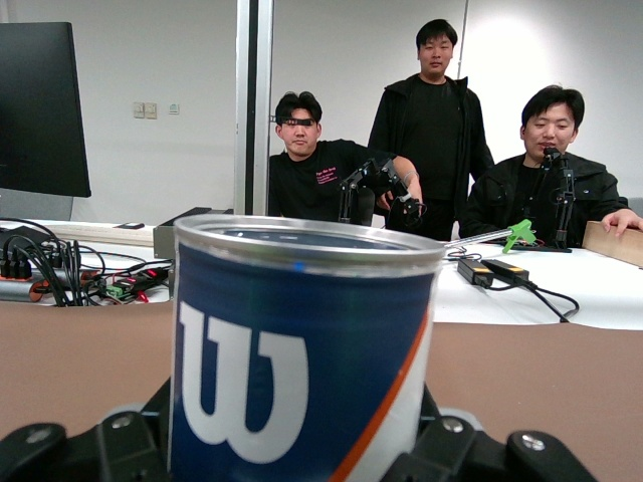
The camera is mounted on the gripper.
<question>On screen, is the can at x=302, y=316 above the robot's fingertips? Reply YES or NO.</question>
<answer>YES</answer>
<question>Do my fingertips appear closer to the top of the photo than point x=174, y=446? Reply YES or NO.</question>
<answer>YES</answer>
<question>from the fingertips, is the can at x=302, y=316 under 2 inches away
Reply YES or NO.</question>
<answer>NO</answer>
